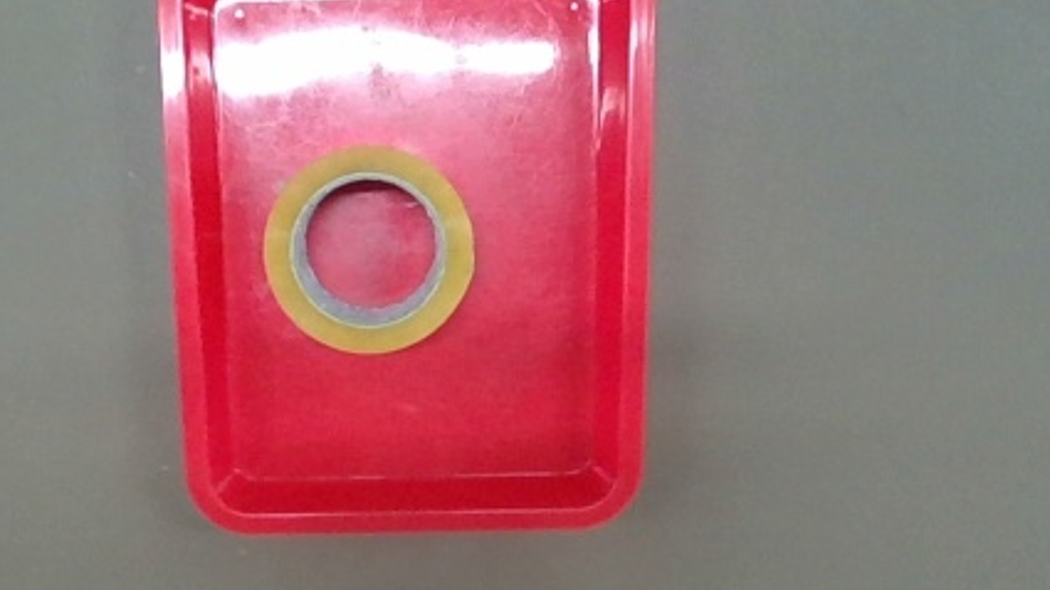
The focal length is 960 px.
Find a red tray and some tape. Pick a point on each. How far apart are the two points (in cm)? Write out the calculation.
Red tray: pixel (487, 53), depth: about 53.5 cm
Tape: pixel (349, 329), depth: about 51.9 cm
Gap in the image plane: about 17.3 cm
Depth gap = 53.5 - 51.9 = 1.6 cm
Straight-line distance = sqrt(gap in the image plane^2 + depth gap^2) = sqrt(17.3^2 + 1.6^2) = 17.4 cm
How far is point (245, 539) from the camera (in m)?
0.594
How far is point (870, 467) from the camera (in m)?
0.579
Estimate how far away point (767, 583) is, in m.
0.594
